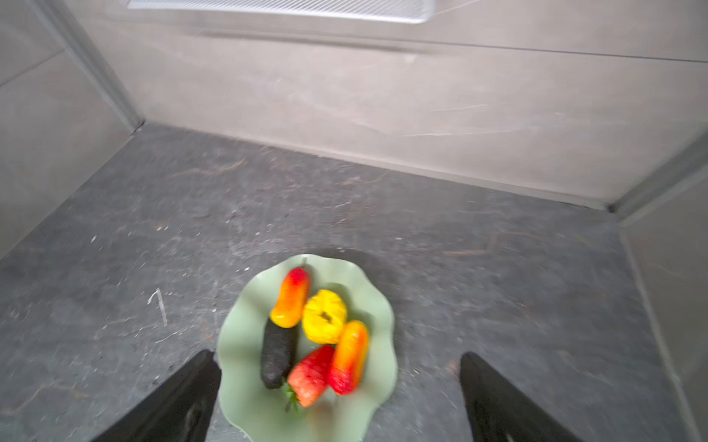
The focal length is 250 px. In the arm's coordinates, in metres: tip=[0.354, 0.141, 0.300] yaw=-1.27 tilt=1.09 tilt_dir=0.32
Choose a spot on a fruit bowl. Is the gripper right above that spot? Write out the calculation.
Fruit bowl: at (335, 421)
Where the gripper would land: (352, 396)
Error right in the picture ≈ -0.021 m
Error up in the picture ≈ -0.023 m
Picture right, in the arm's axes = (cos(yaw), sin(yaw)) = (cos(-1.27), sin(-1.27)) = (0.296, -0.955)
Picture up, in the arm's axes = (-sin(yaw), cos(yaw)) = (0.955, 0.296)
Move = error right × picture right + error up × picture up = -0.021 × (0.296, -0.955) + (-0.023) × (0.955, 0.296) = (-0.028, 0.013) m
Goal = tip + move = (0.354, 0.141) + (-0.028, 0.013) = (0.326, 0.154) m
Distance to move = √((-0.028)² + 0.013²) = 0.031 m
Lined up (within 0.02 m)? 0.031 ≥ 0.02, so no
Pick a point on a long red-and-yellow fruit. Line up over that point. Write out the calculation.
Long red-and-yellow fruit: at (352, 347)
Where the gripper would land: (352, 396)
Error right in the picture ≈ 0.000 m
Error up in the picture ≈ 0.047 m
Picture right, in the arm's axes = (cos(yaw), sin(yaw)) = (cos(-1.27), sin(-1.27)) = (0.296, -0.955)
Picture up, in the arm's axes = (-sin(yaw), cos(yaw)) = (0.955, 0.296)
Move = error right × picture right + error up × picture up = 0.000 × (0.296, -0.955) + 0.047 × (0.955, 0.296) = (0.045, 0.014) m
Goal = tip + move = (0.354, 0.141) + (0.045, 0.014) = (0.399, 0.155) m
Distance to move = √(0.045² + 0.014²) = 0.047 m
Lined up before the move (within 0.02 m)? 0.047 ≥ 0.02, so no
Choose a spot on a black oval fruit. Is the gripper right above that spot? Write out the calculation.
Black oval fruit: at (278, 338)
Where the gripper would land: (352, 396)
Error right in the picture ≈ -0.100 m
Error up in the picture ≈ 0.060 m
Picture right, in the arm's axes = (cos(yaw), sin(yaw)) = (cos(-1.27), sin(-1.27)) = (0.296, -0.955)
Picture up, in the arm's axes = (-sin(yaw), cos(yaw)) = (0.955, 0.296)
Move = error right × picture right + error up × picture up = -0.100 × (0.296, -0.955) + 0.060 × (0.955, 0.296) = (0.028, 0.113) m
Goal = tip + move = (0.354, 0.141) + (0.028, 0.113) = (0.382, 0.254) m
Distance to move = √(0.028² + 0.113²) = 0.116 m
Lined up (within 0.02 m)? 0.116 ≥ 0.02, so no
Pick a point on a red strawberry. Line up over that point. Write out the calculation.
Red strawberry: at (308, 385)
Where the gripper would land: (352, 396)
Error right in the picture ≈ -0.055 m
Error up in the picture ≈ 0.010 m
Picture right, in the arm's axes = (cos(yaw), sin(yaw)) = (cos(-1.27), sin(-1.27)) = (0.296, -0.955)
Picture up, in the arm's axes = (-sin(yaw), cos(yaw)) = (0.955, 0.296)
Move = error right × picture right + error up × picture up = -0.055 × (0.296, -0.955) + 0.010 × (0.955, 0.296) = (-0.007, 0.055) m
Goal = tip + move = (0.354, 0.141) + (-0.007, 0.055) = (0.347, 0.196) m
Distance to move = √((-0.007)² + 0.055²) = 0.055 m
Lined up before the move (within 0.02 m)? 0.055 ≥ 0.02, so no
